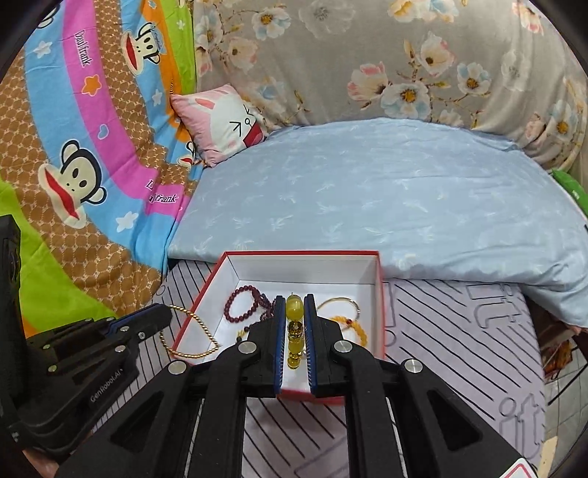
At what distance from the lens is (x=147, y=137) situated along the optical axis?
1.761 ft

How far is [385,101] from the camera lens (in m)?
0.763

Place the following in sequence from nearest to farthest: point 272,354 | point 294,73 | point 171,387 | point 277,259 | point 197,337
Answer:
point 171,387
point 272,354
point 197,337
point 277,259
point 294,73

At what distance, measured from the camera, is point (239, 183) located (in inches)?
23.49

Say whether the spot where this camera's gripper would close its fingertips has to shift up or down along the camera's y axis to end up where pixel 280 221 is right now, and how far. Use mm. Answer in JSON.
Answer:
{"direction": "up", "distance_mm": 85}

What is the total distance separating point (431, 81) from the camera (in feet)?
1.990

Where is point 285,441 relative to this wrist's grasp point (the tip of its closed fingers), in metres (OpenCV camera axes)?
(-0.011, 0.169, 0.048)

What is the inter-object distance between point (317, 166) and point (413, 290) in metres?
0.433

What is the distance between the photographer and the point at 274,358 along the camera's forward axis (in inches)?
3.00

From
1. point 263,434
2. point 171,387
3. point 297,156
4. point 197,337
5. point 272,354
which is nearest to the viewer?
point 171,387

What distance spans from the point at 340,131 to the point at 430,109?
0.426m

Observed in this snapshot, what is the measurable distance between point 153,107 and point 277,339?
0.812 meters

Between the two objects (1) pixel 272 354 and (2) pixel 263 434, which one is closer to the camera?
(1) pixel 272 354

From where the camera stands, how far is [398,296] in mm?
291

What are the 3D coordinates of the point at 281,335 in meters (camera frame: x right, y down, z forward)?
(-0.006, 0.036, 0.089)

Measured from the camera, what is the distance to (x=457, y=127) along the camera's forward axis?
71.1 centimetres

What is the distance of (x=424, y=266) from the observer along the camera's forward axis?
11.20 inches

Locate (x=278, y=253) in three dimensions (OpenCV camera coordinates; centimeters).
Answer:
(-2.3, 0.8, 32.0)

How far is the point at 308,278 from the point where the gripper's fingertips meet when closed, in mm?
209

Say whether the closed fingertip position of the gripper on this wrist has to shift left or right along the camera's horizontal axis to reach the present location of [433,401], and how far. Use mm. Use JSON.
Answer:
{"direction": "right", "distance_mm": 43}

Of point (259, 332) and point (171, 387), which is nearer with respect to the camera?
point (171, 387)

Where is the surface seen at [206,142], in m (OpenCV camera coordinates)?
(-0.336, -0.398, 0.753)

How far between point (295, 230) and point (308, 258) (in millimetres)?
97

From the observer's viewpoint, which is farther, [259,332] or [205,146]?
[205,146]

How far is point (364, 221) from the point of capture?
383 mm

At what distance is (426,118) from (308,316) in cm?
104.8

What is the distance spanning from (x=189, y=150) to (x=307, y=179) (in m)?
0.474
